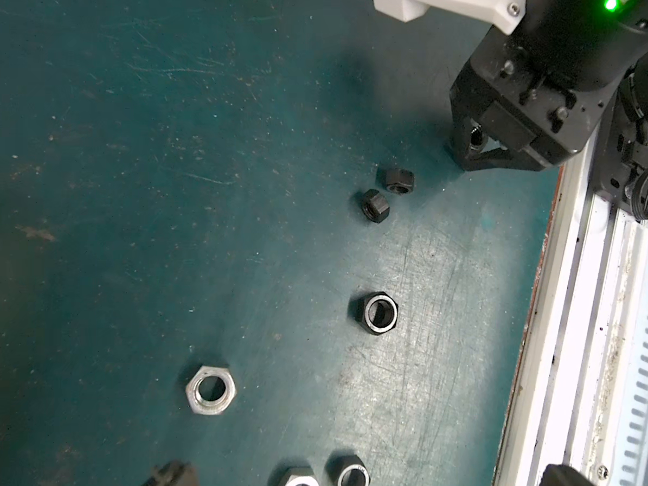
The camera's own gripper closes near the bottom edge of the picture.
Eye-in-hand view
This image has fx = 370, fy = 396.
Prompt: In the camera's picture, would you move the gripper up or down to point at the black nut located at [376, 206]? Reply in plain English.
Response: In the camera picture, the vertical way to aim at the black nut located at [376, 206] is up.

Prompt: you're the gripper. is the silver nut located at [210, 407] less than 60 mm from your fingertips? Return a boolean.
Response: false

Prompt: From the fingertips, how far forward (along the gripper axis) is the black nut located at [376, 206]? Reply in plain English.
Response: To be level with the black nut located at [376, 206], the gripper must still advance 158 mm.

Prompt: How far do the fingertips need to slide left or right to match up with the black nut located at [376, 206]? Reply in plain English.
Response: Taken left-right from the claw, the black nut located at [376, 206] is located 5 mm to the right.

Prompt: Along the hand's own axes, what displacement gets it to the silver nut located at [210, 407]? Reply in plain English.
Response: The fingertips will meet the silver nut located at [210, 407] after a gripper-frame move of 86 mm to the left, 59 mm down and 84 mm forward.

